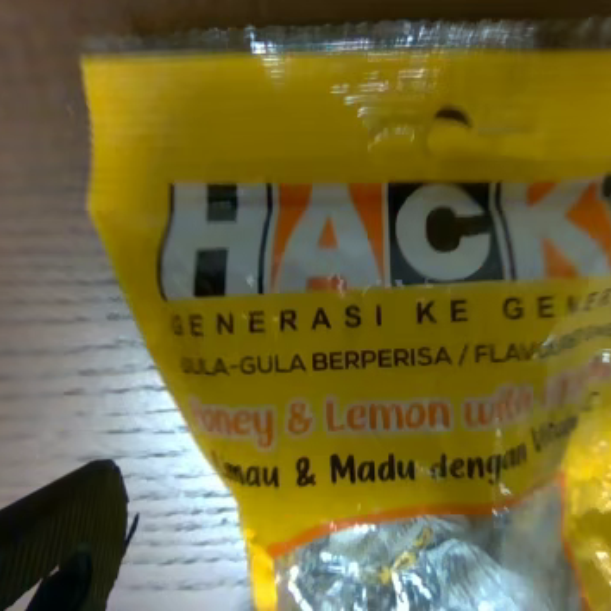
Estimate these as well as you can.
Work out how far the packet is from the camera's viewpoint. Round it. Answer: around 0.09 meters
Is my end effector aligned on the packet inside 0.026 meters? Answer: no
